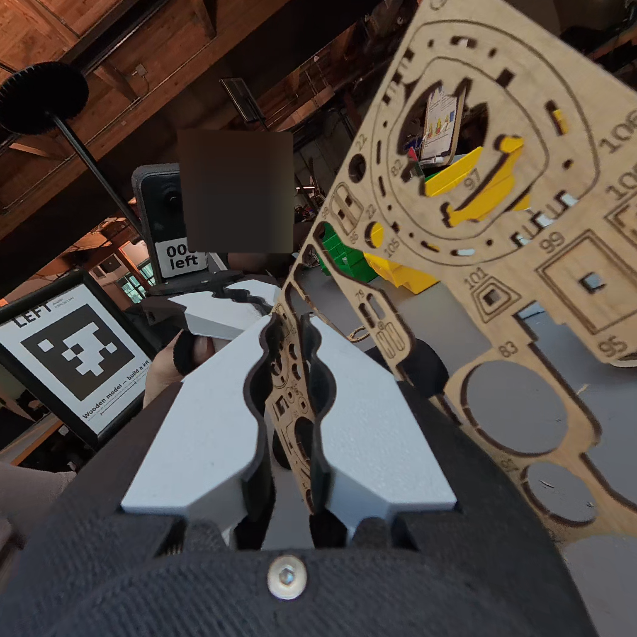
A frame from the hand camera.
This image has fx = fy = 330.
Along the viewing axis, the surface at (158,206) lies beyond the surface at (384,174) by 13.8 centimeters.
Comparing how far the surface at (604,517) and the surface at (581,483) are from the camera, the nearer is the surface at (604,517).
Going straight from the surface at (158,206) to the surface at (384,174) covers 19.6 centimeters.
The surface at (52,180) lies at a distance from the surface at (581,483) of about 613.1 centimeters.
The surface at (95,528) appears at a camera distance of 5.4 centimeters.
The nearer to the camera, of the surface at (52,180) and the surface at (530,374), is the surface at (530,374).
